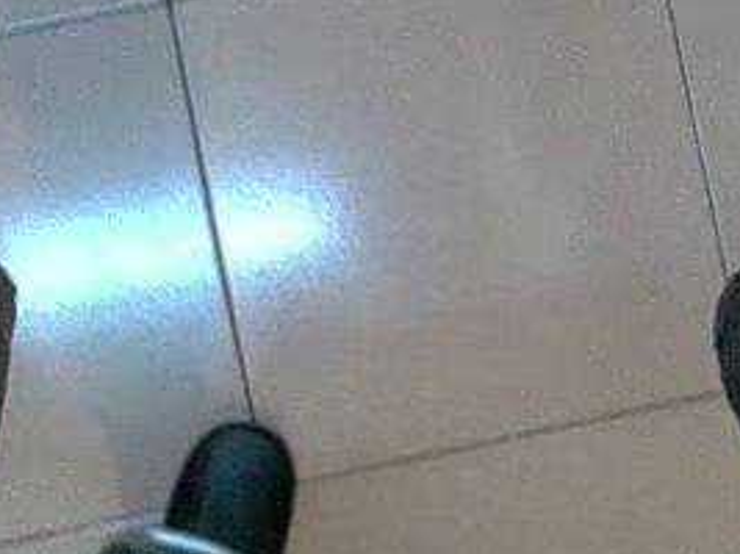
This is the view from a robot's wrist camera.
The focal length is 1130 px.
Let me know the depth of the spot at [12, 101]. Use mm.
646

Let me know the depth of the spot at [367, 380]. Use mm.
658

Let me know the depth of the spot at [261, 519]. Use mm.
633

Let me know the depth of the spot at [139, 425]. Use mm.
650

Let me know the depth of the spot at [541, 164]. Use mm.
665

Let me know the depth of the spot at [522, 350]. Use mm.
663

